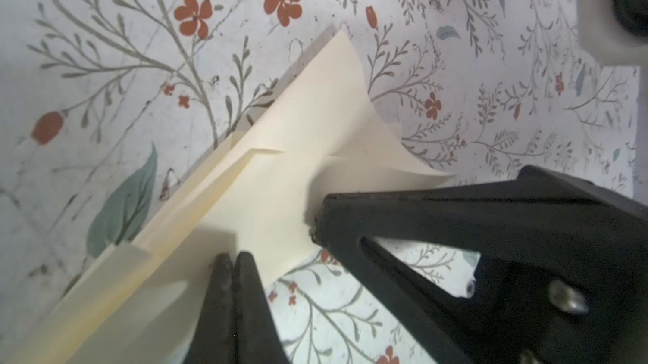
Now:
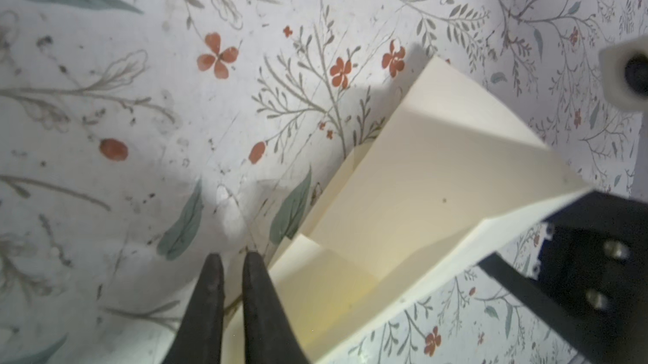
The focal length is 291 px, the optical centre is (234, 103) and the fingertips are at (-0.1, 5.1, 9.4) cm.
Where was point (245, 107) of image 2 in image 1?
[15, 61]
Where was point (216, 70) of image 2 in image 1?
out of view
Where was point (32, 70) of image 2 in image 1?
out of view
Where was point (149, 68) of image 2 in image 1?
out of view
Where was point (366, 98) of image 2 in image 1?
[242, 52]
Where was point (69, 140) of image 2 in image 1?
out of view
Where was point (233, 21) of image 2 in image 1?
out of view
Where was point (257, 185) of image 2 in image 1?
[53, 175]
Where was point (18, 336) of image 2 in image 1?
out of view
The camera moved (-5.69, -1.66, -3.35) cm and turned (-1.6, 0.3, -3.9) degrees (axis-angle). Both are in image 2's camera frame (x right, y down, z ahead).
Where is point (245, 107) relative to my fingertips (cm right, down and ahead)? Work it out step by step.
In image 1: (15, 61)
Lens distortion: small
Corrected for the turn = (15, 61) rotated by (1.6, -0.3, 3.9) degrees = (15, 37)
Disparity in x = 15 - 245 = -230 px
Pixels from centre = 15 - 234 = -219 px
Depth = (focal length · move right - pixels from centre · move ahead) / disparity = (291 · (-5.69) - (-219) · (-3.35)) / (-230) = (-1655.79 - 733.65) / (-230) = -2389.44 / (-230) = 10.4 cm
Right of the camera = (x - centre x) · depth / focal length = (245 - 234) · 10.4 / 291 = 0.4 cm
Down from the camera = (y - centre y) · depth / focal length = (107 - 103) · 10.4 / 291 = 0.1 cm
From the fingertips = (right, down, depth) - fingertips = (0.4, 0.1, 10.4) - (-0.1, 5.1, 9.4) = (0.5, -5.0, 1.0) cm
Between the fingers? no
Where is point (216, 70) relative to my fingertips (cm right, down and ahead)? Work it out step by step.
In image 1: out of view, so can't triangulate
Depth by eye ≈ 9.8 cm
Right of the camera = (x - centre x) · depth / focal length = (216 - 234) · 9.8 / 291 = -0.6 cm
Down from the camera = (y - centre y) · depth / focal length = (70 - 103) · 9.8 / 291 = -1.1 cm
From the fingertips = (right, down, depth) - fingertips = (-0.6, -1.1, 9.8) - (-0.1, 5.1, 9.4) = (-0.5, -6.2, 0.4) cm
Between the fingers? no
